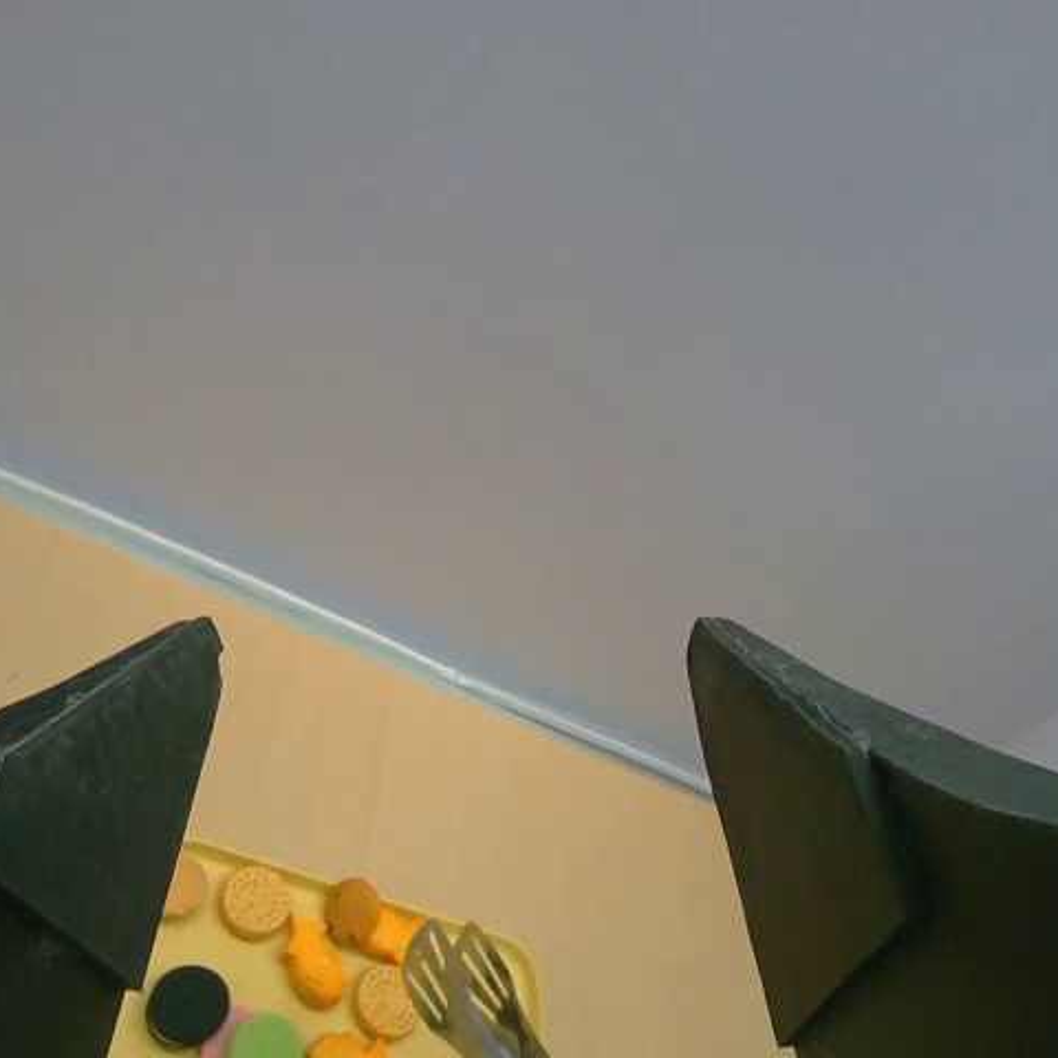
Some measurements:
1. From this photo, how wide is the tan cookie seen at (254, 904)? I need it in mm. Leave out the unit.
46
